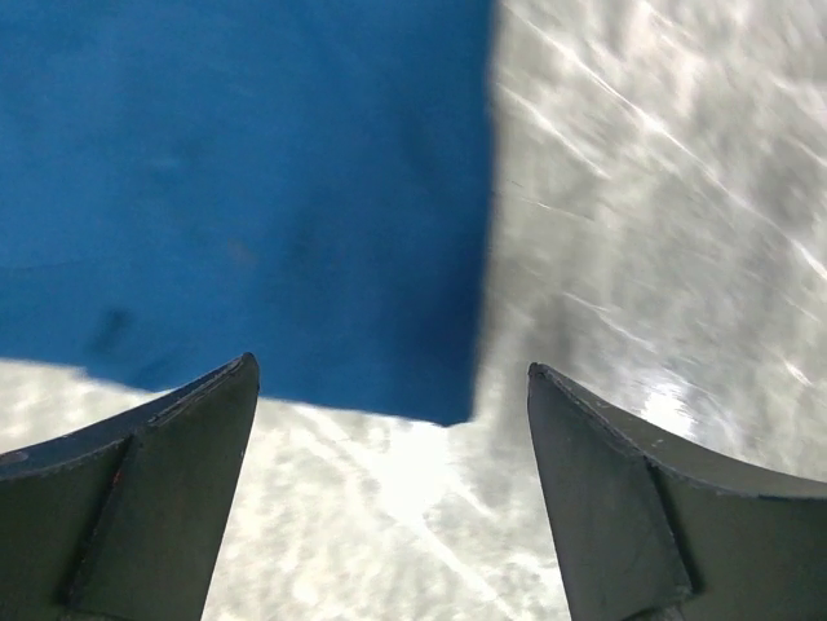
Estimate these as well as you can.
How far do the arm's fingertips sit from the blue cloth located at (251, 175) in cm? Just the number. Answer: 16.4
